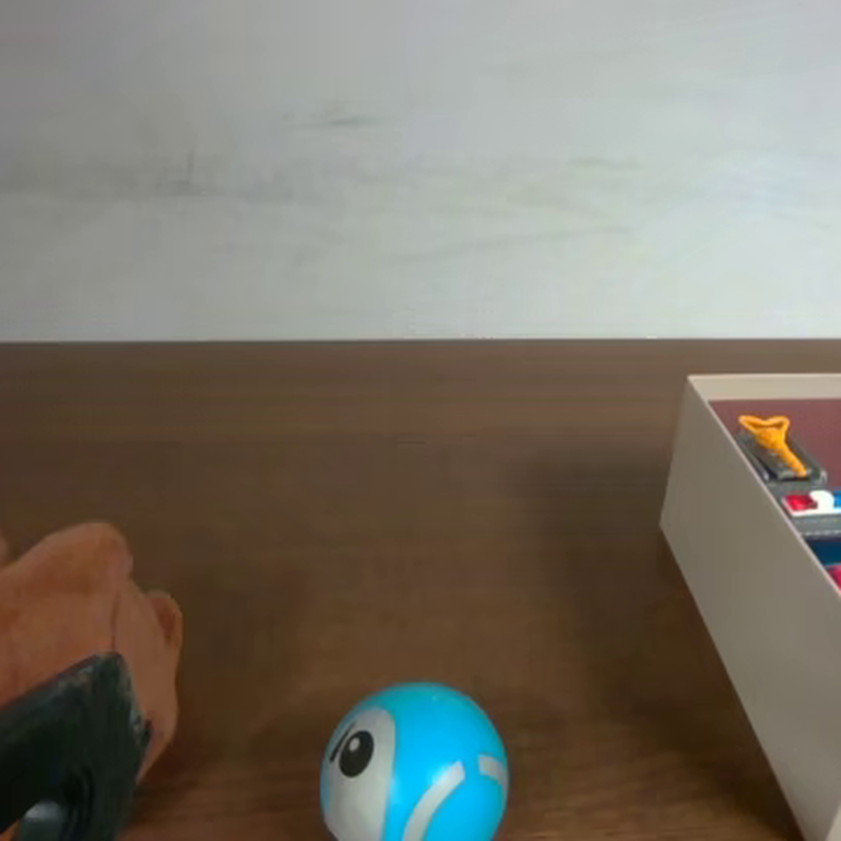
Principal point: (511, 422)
Prompt: I'm trying to figure out where the blue ball is compared to the tips of the gripper fingers. Can you give me x, y, z in m? The axes follow the camera: x right, y down, z forward.
Response: (-0.026, 0.063, 0.124)

